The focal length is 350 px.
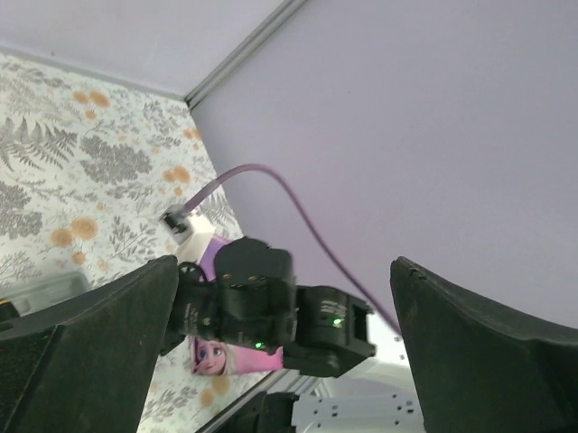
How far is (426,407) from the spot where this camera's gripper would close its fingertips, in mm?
73

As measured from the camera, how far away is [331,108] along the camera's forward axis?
0.802 metres

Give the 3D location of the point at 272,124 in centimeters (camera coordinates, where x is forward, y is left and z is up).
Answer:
(87.6, 4.7, 24.0)

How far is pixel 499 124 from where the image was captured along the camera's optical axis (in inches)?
25.69

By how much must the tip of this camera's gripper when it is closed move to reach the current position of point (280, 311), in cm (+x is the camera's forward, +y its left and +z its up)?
(17.0, 0.6, -6.3)

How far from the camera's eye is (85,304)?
9.2cm

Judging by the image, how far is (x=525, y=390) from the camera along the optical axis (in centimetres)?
6.5

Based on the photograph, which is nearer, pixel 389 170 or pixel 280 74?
pixel 389 170

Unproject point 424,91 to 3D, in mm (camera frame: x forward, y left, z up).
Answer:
(708, -271, 264)

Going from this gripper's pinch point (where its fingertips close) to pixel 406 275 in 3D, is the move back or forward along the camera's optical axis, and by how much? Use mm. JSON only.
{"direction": "back", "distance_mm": 19}

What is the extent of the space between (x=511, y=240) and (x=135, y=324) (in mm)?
721

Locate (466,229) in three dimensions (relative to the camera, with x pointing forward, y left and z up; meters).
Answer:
(0.695, -0.348, -0.016)

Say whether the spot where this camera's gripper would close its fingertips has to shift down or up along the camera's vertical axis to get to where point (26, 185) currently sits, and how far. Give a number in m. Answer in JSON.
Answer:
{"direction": "up", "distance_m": 0.072}

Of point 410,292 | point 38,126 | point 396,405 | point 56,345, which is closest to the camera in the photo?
point 56,345

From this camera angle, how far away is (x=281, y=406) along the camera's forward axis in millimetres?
536

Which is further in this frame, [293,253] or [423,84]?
[293,253]

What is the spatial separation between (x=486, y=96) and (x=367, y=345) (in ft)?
1.852

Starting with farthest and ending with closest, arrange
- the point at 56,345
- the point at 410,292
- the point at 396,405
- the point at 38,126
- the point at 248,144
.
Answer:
the point at 248,144, the point at 38,126, the point at 396,405, the point at 410,292, the point at 56,345

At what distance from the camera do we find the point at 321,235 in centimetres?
83.8

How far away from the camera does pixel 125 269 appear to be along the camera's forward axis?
0.585 metres

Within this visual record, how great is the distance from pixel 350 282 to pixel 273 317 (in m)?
0.518

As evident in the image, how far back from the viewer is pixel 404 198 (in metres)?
0.745

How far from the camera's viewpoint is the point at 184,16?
2.350ft

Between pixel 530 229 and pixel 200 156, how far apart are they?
736mm

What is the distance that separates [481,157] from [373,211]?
236 mm
